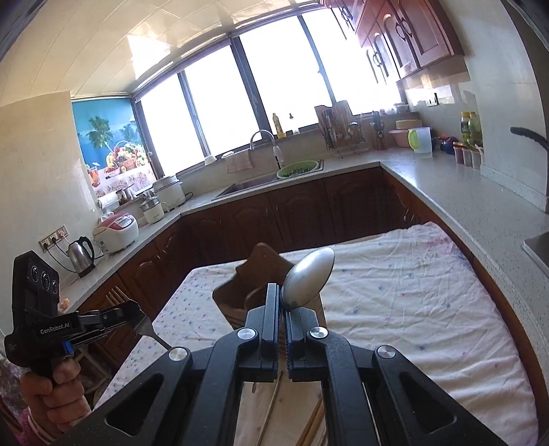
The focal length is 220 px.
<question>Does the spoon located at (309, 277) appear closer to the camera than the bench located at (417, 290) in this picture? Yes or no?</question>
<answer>yes</answer>
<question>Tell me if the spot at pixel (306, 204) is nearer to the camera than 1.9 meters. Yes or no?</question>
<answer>yes</answer>
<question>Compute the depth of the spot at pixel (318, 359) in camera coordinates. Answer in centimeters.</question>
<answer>6.8 centimeters</answer>
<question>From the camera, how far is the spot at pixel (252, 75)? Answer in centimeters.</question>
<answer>170.7 centimeters</answer>
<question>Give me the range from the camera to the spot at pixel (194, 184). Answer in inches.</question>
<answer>82.4 inches</answer>
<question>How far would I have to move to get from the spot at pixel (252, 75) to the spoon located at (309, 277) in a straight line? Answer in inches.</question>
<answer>84.0 inches</answer>
